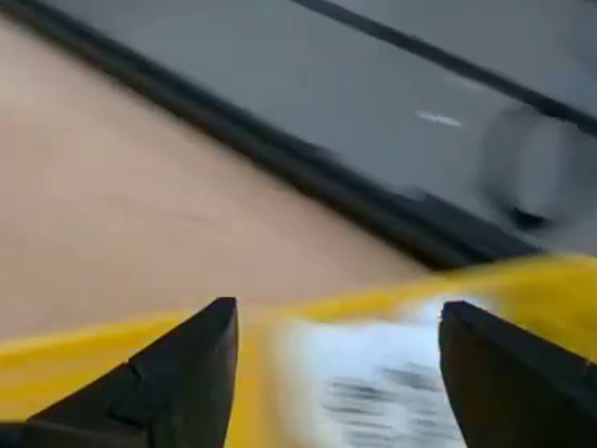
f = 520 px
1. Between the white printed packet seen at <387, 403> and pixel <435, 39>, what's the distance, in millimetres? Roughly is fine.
approx. 1624 millimeters
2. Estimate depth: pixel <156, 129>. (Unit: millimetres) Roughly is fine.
approx. 324 millimeters
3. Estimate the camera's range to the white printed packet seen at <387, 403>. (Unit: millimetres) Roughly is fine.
approx. 175 millimeters
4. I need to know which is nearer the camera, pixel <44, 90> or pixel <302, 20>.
pixel <44, 90>
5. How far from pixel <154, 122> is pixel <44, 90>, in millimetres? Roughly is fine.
approx. 86 millimeters
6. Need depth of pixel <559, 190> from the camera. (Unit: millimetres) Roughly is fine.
approx. 1307 millimeters
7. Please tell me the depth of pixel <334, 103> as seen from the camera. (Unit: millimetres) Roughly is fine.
approx. 1468 millimeters
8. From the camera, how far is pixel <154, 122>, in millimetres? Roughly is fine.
approx. 328 millimeters
